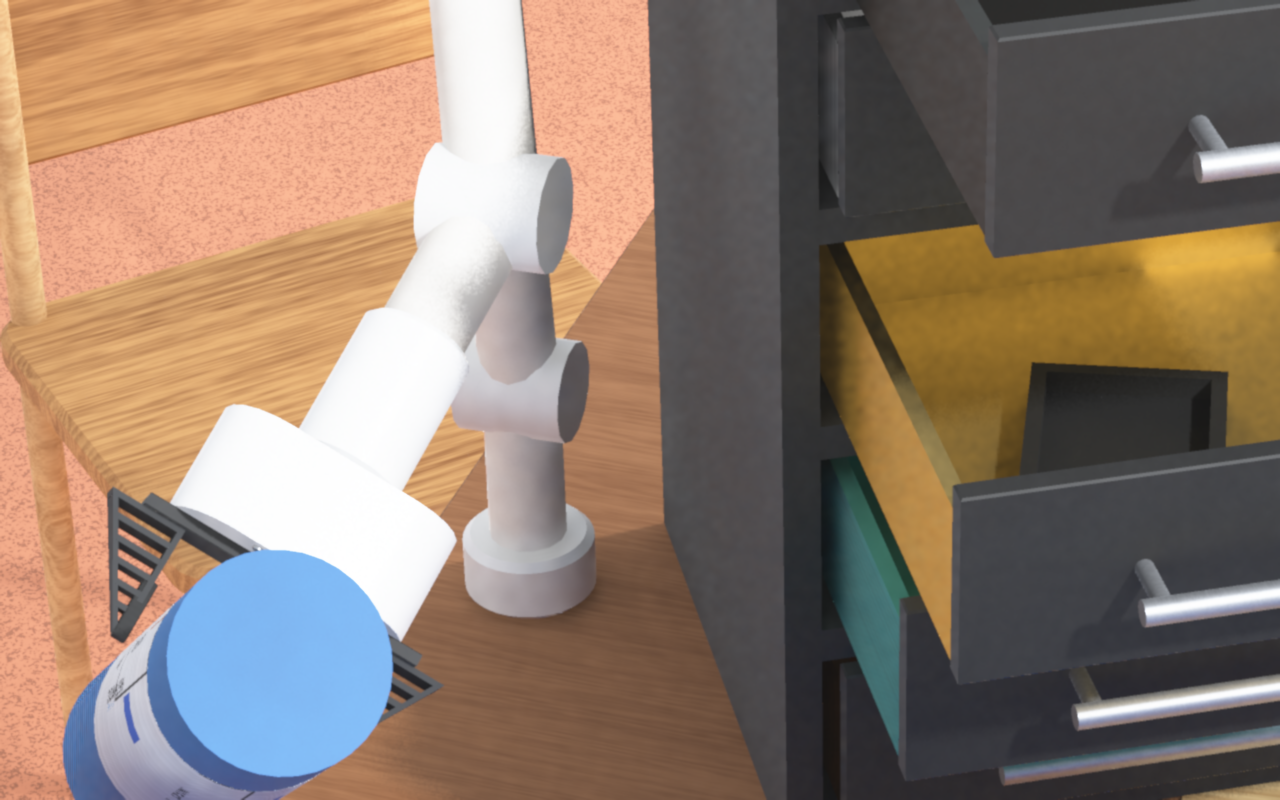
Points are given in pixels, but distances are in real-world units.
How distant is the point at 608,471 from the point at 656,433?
45mm

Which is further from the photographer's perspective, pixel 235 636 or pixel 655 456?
pixel 655 456

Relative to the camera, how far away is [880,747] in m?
1.898

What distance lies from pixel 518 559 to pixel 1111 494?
54.3cm

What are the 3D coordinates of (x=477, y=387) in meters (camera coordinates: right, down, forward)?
(-0.081, -0.006, 2.046)

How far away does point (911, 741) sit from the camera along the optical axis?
1762mm

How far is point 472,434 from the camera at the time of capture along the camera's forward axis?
9.885ft

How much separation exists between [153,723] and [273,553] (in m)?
0.084

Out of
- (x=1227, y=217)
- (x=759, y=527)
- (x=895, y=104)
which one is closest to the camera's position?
(x=1227, y=217)

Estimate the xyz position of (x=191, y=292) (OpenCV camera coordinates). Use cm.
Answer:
(-34.9, -8.4, 319.6)

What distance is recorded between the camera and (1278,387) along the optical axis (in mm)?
1822

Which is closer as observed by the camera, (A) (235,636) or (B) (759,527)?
(A) (235,636)

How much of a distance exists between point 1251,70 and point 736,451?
1.664 feet

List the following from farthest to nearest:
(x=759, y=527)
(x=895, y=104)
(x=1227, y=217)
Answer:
(x=759, y=527) → (x=895, y=104) → (x=1227, y=217)

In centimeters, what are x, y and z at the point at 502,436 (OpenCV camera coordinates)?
(-6.9, 1.8, 206.3)

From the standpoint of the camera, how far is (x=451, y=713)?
2.042 metres

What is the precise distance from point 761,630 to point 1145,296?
0.238 m

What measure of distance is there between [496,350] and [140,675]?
1.528 ft

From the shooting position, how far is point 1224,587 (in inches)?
63.48

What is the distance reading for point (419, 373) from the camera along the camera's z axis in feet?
5.730

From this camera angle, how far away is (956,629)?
5.365 feet

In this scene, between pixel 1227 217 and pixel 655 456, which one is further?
pixel 655 456

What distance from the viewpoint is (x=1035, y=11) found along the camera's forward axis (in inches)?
65.13
